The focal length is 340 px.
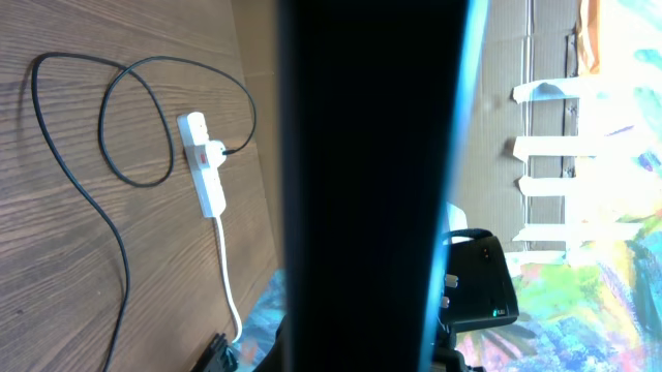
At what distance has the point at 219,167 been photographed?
2.452ft

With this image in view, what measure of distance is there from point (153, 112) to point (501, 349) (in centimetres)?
113.7

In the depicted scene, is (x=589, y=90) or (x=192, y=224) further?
(x=589, y=90)

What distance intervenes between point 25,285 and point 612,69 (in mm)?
1150

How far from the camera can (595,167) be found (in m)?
0.857

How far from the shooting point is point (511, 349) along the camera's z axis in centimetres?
102.6

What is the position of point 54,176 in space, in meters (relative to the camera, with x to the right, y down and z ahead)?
(-0.312, -0.012, 0.374)

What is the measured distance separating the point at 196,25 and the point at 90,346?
24.26 inches

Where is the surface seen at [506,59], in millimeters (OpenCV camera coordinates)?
(433, -317, 828)

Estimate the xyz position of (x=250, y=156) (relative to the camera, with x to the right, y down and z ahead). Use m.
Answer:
(-0.224, -0.084, 0.930)

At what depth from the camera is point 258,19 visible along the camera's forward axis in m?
0.915

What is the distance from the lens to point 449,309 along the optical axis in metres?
0.224

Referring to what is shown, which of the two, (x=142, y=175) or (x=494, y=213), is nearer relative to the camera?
(x=142, y=175)

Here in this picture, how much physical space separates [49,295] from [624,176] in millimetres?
1174

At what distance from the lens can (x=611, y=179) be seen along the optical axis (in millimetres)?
860

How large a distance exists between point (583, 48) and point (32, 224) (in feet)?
3.551

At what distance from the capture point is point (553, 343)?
1004 millimetres

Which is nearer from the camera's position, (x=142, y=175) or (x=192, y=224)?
(x=142, y=175)

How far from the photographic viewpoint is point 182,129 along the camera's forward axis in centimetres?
62.0

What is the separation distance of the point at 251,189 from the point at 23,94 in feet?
1.910

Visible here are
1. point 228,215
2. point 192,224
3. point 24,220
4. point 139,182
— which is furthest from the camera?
point 228,215

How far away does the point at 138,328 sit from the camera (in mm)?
472

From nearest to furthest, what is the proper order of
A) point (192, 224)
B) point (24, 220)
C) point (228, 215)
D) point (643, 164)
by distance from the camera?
1. point (24, 220)
2. point (192, 224)
3. point (228, 215)
4. point (643, 164)
